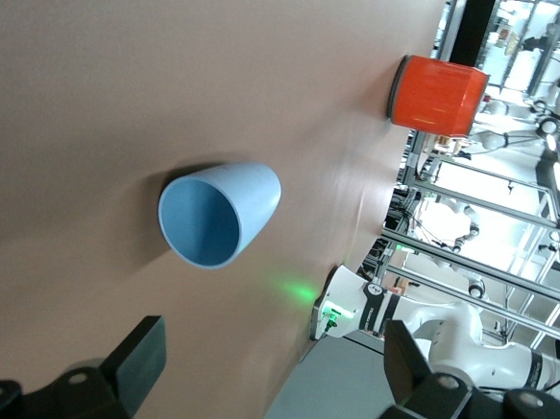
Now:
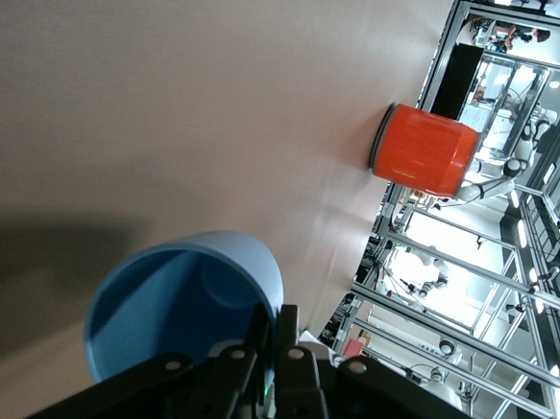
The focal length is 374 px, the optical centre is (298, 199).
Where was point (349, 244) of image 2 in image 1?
[375, 189]
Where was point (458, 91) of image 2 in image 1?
[475, 35]
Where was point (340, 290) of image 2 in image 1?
[371, 234]
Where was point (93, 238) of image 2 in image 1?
[198, 168]
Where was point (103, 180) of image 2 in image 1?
[202, 129]
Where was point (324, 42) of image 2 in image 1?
[336, 13]
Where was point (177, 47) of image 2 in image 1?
[237, 38]
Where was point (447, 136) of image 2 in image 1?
[456, 80]
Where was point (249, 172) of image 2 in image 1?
[287, 123]
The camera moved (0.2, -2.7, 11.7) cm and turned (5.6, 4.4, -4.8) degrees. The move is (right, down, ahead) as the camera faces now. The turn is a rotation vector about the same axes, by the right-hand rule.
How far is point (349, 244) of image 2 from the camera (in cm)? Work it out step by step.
Same point in image 1: (375, 189)
Lens distortion: small
With the camera's turn undone = (375, 189) rotated by (-5.6, -4.4, 4.8) degrees = (345, 231)
Disparity in y = 231 − 244 = -13 px
Pixels from centre = 231 − 199 = 32 px
Depth = (focal length × move down − pixels from centre × move ahead) / disparity = (374 × (-2.7) − 32 × 11.7) / (-13) = (-1009.8 − 374.4) / (-13) = -1384.2 / (-13) = 106.5 cm
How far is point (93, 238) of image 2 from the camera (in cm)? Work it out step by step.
Same point in image 1: (198, 168)
Lens distortion: small
With the camera's turn undone = (198, 168) rotated by (-5.6, -4.4, 4.8) degrees = (169, 195)
Disparity in x = 169 − 93 = 76 px
Pixels from centre = 169 − 298 = -129 px
Depth = (focal length × move right − pixels from centre × move ahead) / disparity = (374 × 0.2 − (-129) × 11.7) / 76 = (74.8 − (-1509.3)) / 76 = 1584.1 / 76 = 20.8 cm
